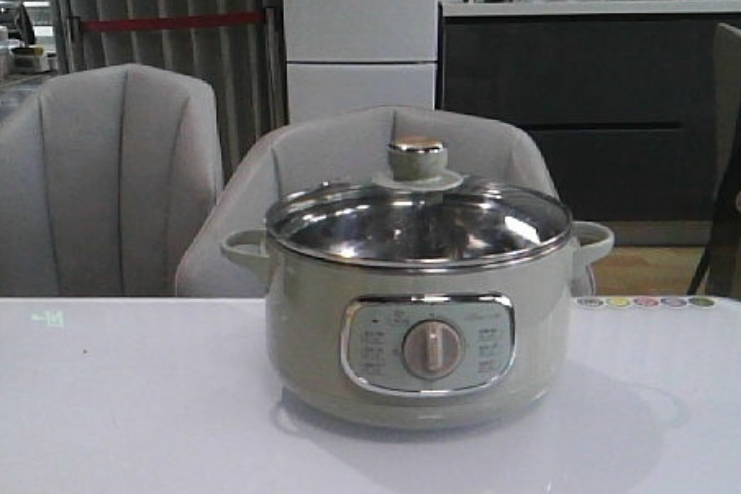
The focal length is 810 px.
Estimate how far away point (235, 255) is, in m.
0.621
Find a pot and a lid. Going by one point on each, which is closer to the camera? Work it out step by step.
Pot: at (418, 297), depth: about 53.5 cm
Lid: at (331, 220), depth: about 66.6 cm
Depths: 53.5 < 66.6
Answer: pot
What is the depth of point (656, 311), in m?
0.822
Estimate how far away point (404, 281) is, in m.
0.534
